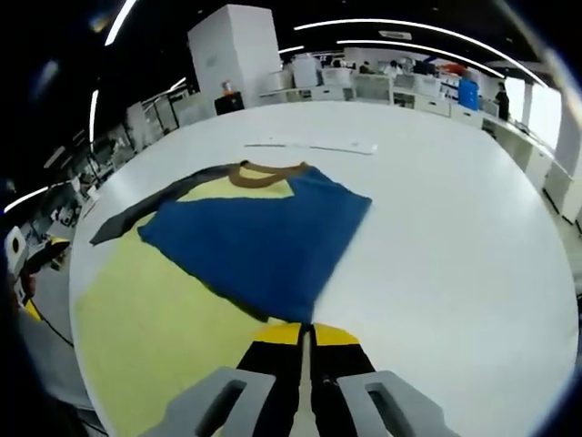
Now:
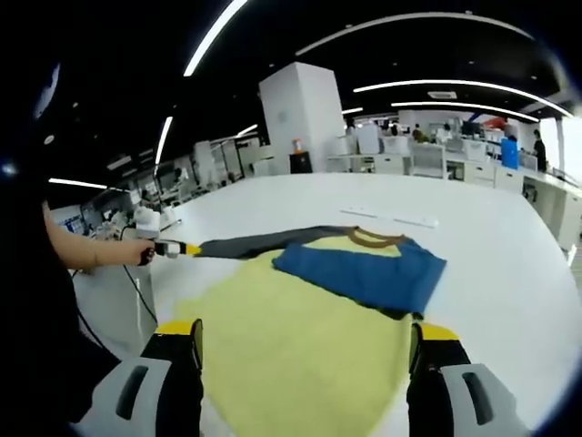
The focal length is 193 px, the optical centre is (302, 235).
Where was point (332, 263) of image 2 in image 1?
[194, 223]
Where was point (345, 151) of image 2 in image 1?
[279, 86]
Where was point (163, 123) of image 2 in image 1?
[90, 99]
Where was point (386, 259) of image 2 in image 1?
[269, 204]
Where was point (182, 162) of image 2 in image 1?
[116, 132]
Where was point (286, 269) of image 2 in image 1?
[151, 241]
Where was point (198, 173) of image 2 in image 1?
[133, 138]
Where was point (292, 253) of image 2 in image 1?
[161, 215]
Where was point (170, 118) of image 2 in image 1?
[96, 92]
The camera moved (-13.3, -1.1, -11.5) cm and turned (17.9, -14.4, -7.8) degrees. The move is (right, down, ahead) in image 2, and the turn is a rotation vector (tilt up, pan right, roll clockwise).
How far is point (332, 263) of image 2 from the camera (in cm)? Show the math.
Match in image 1: (194, 223)
Lens distortion: too large to triangulate
Estimated depth: about 35.0 cm
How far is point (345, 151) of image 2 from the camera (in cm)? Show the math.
Match in image 1: (279, 86)
Lens distortion: too large to triangulate
Estimated depth: about 253.3 cm
